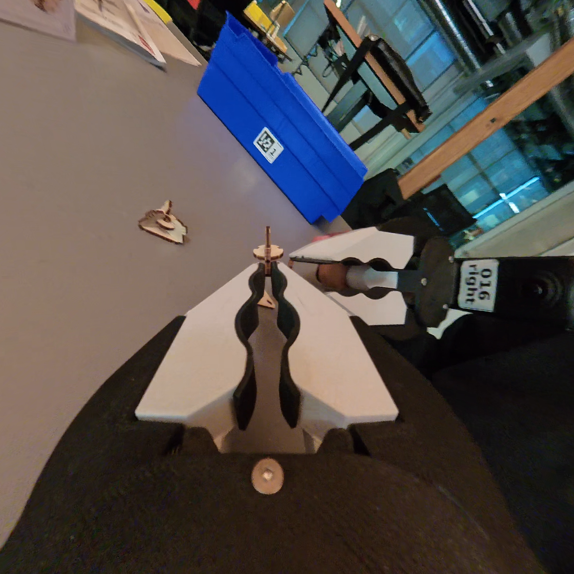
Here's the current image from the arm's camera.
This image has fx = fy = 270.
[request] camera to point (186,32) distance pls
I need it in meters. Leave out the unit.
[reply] 1.82
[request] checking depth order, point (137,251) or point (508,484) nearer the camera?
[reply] point (137,251)
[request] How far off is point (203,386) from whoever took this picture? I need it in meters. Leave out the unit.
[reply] 0.07
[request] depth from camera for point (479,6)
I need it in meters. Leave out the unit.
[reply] 3.86
